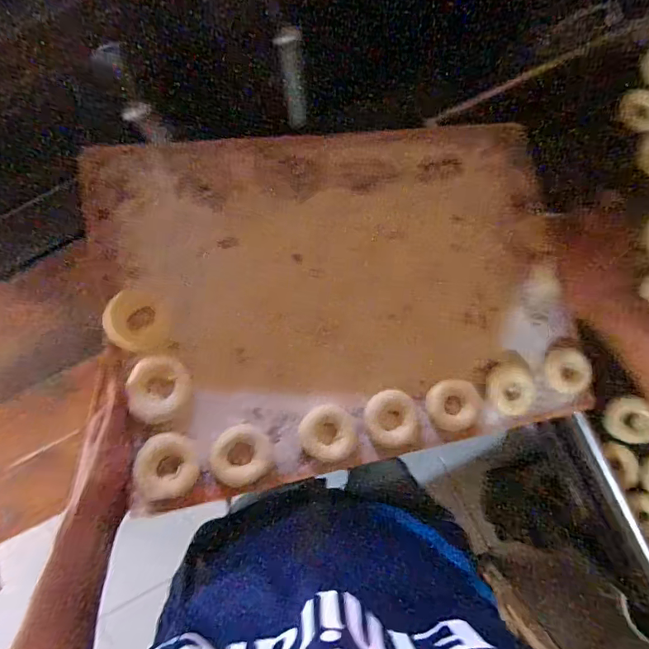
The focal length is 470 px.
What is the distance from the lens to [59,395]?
954 millimetres

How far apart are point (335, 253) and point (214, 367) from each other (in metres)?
0.208

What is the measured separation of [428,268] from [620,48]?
478 millimetres

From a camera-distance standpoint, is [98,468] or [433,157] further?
[433,157]

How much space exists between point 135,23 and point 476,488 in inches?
35.14

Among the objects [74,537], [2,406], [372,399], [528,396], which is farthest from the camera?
[2,406]

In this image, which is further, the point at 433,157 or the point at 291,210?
the point at 433,157

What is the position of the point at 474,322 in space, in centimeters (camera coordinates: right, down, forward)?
(19.9, -0.3, 62.2)

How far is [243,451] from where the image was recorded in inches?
20.95

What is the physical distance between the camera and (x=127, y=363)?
524mm

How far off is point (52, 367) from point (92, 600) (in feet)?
2.015

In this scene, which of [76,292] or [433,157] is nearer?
[433,157]

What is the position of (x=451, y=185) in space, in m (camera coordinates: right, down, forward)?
(0.174, -0.191, 0.642)

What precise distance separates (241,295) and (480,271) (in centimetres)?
31.8

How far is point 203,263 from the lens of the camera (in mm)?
561

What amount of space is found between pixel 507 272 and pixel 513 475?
16.57 inches

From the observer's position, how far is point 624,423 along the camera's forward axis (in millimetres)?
737

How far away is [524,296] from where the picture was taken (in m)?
0.638

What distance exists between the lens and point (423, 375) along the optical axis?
60.2 centimetres

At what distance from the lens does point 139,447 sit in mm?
510

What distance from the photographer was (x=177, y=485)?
0.512m

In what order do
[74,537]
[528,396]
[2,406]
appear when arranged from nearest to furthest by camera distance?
[74,537], [528,396], [2,406]

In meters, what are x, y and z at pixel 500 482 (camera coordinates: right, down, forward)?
(0.326, 0.293, 0.867)
